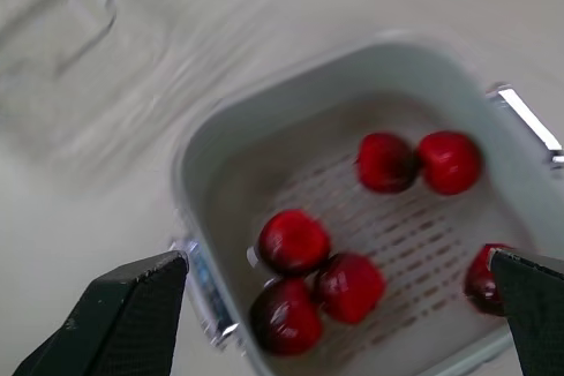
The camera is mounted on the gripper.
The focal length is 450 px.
If the metal handle stays put and the red cherry at pixel (448,155) is nudged sideways toward it, is the red cherry at pixel (448,155) nudged left or right?
=> left
Suppose the red cherry at pixel (448,155) was accidentally set down in the metal handle's spot. To return it, should it go left or right in this view?
=> right
